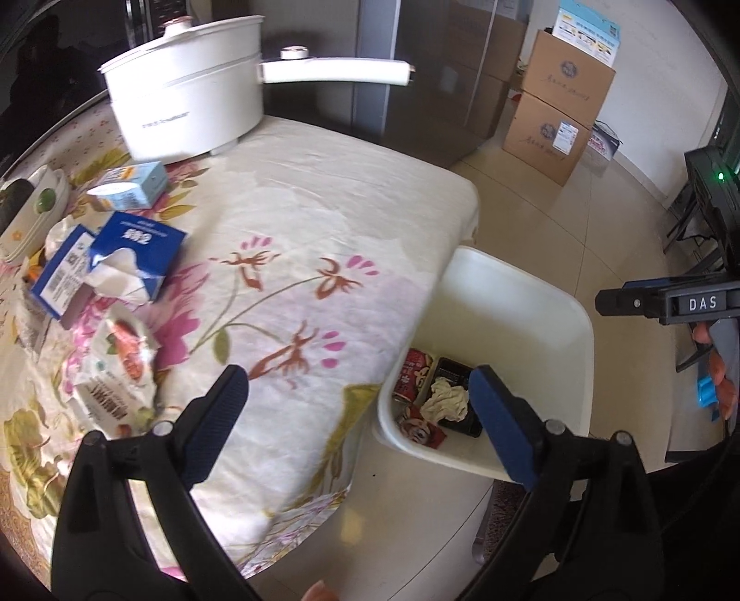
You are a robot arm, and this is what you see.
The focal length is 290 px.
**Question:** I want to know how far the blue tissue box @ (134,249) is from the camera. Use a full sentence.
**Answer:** The blue tissue box @ (134,249) appears at a camera distance of 176mm.

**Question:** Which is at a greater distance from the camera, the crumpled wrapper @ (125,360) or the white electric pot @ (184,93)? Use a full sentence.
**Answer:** When the crumpled wrapper @ (125,360) and the white electric pot @ (184,93) are compared by camera distance, the farther is the white electric pot.

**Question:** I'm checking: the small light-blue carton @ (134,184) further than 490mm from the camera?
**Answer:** No

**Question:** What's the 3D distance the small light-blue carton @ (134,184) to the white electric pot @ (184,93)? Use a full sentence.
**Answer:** Between the small light-blue carton @ (134,184) and the white electric pot @ (184,93), the distance is 114mm.

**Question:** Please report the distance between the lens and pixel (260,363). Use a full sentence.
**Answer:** Looking through the camera, pixel (260,363) is about 165mm away.

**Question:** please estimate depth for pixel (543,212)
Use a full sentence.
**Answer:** From where the picture was taken, pixel (543,212) is about 777mm away.

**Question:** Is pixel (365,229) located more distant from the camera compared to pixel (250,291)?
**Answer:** Yes

